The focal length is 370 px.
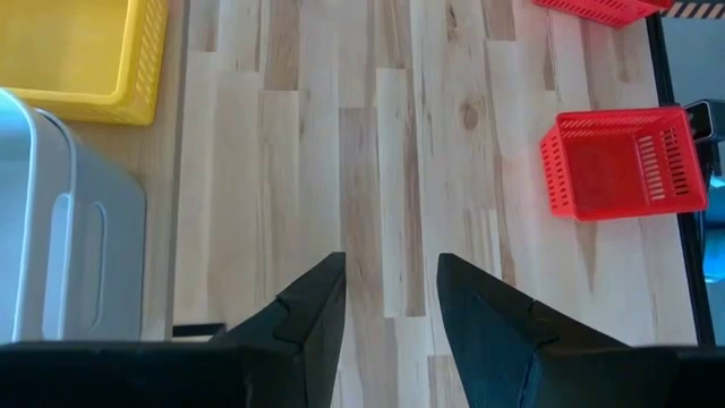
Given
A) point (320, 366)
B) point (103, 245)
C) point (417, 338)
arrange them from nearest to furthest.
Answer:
point (320, 366) < point (103, 245) < point (417, 338)

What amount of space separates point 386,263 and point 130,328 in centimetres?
24.1

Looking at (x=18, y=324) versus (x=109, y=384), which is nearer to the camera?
(x=109, y=384)

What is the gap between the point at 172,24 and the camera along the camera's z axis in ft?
0.827

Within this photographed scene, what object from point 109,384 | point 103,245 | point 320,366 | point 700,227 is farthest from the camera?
point 700,227

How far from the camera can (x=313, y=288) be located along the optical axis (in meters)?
0.080

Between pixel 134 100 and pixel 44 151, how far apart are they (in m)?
0.072

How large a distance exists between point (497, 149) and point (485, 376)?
39.0 cm

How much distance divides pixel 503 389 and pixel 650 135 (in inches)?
19.17

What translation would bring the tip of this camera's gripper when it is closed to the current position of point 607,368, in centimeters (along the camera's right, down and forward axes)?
(1.9, 0.0, -6.6)

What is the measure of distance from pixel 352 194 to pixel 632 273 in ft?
1.103

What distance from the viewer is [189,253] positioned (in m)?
0.371

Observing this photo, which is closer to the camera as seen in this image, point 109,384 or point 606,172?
point 109,384

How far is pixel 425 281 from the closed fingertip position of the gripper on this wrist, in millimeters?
294

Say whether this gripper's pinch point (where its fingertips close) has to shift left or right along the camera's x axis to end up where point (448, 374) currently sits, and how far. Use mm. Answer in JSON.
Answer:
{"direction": "right", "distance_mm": 76}

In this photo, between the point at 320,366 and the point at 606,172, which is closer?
the point at 320,366

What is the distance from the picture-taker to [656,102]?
1.526ft

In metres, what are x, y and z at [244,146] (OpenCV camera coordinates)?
(-0.131, -0.066, 0.396)

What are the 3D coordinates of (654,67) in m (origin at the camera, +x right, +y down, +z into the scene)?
(0.377, -0.183, 0.473)

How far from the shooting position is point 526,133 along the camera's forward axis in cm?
43.6

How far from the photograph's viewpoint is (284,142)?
0.402 meters

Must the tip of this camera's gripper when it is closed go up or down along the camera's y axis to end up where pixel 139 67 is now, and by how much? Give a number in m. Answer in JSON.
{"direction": "up", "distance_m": 0.097}

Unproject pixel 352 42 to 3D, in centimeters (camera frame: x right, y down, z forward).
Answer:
(-1.5, -19.5, 43.2)

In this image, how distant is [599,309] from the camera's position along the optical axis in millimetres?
408

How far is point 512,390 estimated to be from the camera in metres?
0.066

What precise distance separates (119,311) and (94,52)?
0.615ft

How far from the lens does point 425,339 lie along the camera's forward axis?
1.253ft
